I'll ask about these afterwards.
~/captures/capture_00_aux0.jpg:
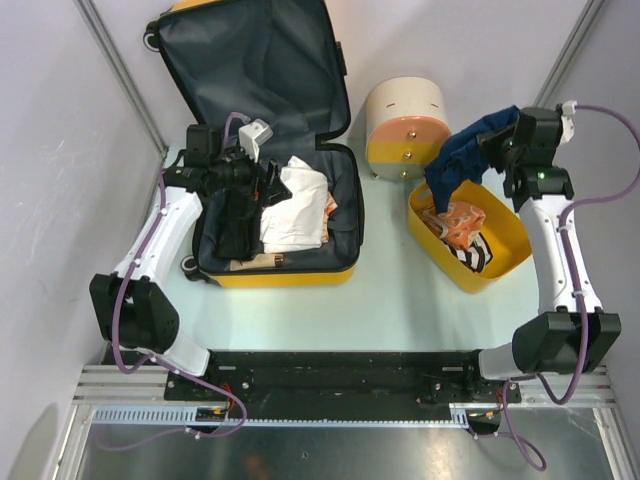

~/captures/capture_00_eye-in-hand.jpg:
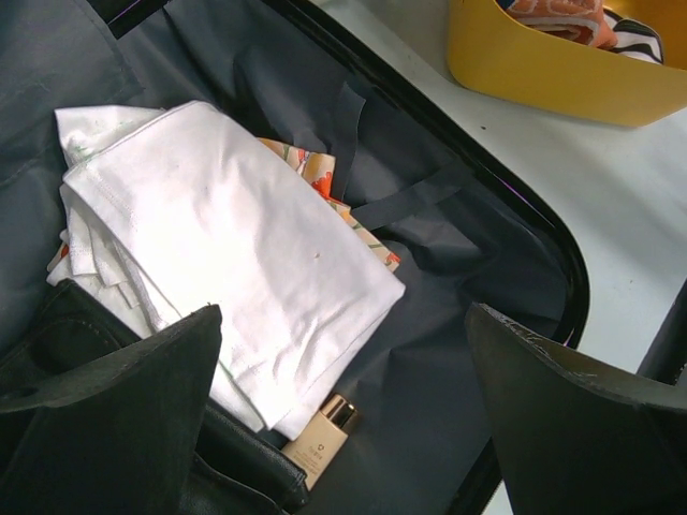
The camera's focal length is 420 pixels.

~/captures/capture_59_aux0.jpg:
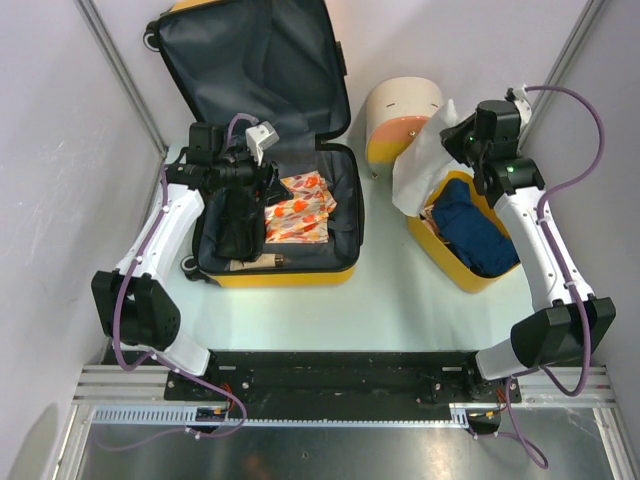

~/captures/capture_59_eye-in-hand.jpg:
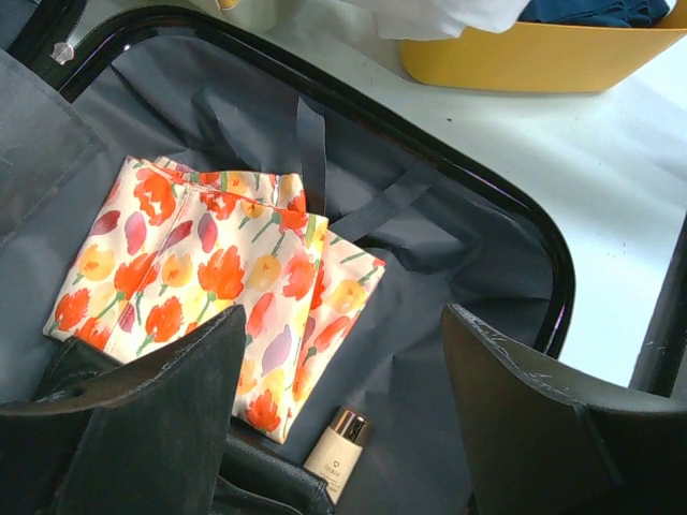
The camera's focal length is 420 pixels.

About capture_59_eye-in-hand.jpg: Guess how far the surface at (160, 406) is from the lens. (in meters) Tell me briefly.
The camera is 0.083m from the surface at (160, 406).
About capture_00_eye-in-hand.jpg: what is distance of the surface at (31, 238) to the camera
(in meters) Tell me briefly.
0.331m.
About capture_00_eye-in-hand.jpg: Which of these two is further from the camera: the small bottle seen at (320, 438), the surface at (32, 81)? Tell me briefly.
The small bottle seen at (320, 438) is more distant.
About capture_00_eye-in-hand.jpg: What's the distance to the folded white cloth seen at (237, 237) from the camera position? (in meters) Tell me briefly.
That's 0.335m.
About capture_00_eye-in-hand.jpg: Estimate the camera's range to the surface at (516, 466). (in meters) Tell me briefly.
0.106m or so.
